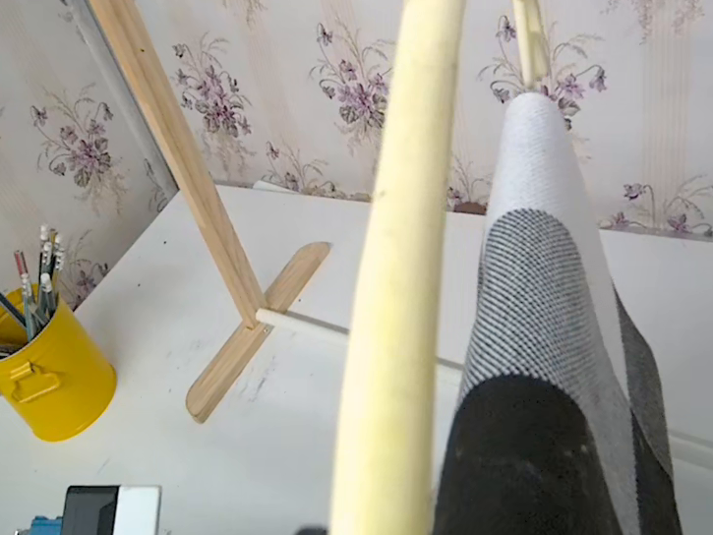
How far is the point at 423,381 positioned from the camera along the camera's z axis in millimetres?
84

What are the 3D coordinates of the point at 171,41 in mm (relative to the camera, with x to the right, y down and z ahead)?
(-240, -275, 830)

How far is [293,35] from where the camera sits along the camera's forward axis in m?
0.741

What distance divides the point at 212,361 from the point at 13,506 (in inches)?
8.36

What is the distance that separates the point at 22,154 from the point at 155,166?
0.203 meters

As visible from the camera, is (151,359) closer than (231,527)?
No

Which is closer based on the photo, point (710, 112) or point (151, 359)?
point (710, 112)

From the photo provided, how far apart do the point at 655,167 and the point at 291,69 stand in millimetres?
412

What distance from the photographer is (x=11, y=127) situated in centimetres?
75.6

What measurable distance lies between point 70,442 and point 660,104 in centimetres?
63.8

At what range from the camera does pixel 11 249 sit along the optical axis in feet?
2.571

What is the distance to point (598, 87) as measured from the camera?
61.7cm

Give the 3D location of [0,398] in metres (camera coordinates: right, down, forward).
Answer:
(-0.387, 0.129, 0.735)

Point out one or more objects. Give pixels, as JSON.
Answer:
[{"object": "wooden hanger", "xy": [396, 235]}]

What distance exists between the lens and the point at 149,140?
916 millimetres

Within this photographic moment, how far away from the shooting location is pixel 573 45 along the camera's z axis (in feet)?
1.974

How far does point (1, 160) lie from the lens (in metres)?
0.755
